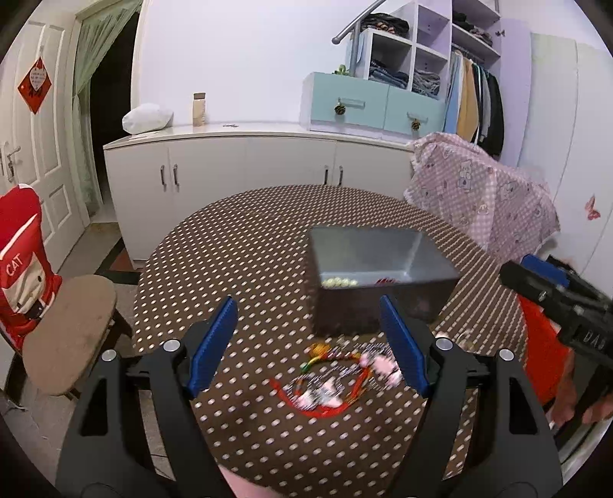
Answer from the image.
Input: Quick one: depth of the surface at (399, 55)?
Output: ~94.8 centimeters
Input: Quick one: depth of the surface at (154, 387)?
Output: ~4.9 centimeters
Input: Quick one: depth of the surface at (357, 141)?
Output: ~97.1 centimeters
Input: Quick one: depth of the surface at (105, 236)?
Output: ~137.9 centimeters
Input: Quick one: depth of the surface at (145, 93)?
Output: ~102.3 centimeters
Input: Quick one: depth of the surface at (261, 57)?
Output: ~104.9 centimeters
